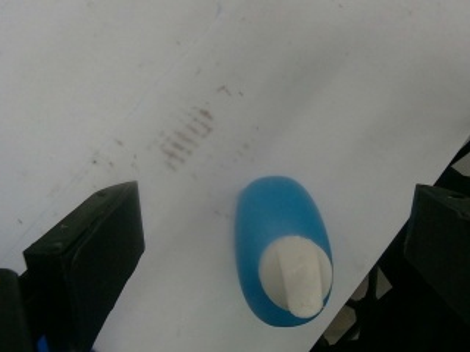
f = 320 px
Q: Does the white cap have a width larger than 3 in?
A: no
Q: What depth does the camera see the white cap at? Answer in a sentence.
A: From the lens, the white cap is about 5.4 in away.
